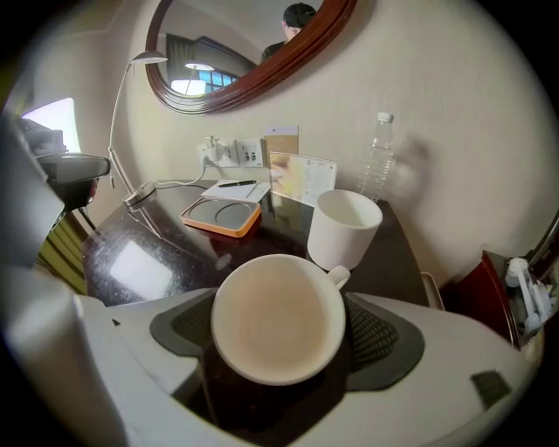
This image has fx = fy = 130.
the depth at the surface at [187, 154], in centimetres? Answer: around 43.9cm
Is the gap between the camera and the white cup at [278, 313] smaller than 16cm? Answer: yes
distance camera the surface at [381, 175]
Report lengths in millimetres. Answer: around 243mm
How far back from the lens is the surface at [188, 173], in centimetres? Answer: around 50.0cm
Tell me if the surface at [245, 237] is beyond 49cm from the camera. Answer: no
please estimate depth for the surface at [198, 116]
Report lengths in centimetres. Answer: around 33.2cm
